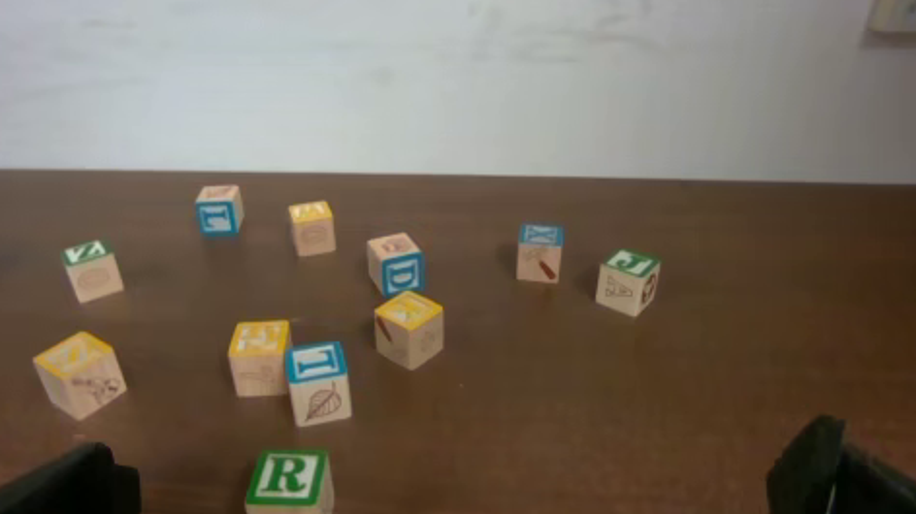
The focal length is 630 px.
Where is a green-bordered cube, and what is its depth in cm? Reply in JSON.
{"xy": [90, 258], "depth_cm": 43.4}
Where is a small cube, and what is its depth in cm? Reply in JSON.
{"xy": [629, 268], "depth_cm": 41.3}
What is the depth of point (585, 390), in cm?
35.5
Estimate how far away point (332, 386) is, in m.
0.33
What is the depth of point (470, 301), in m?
0.43
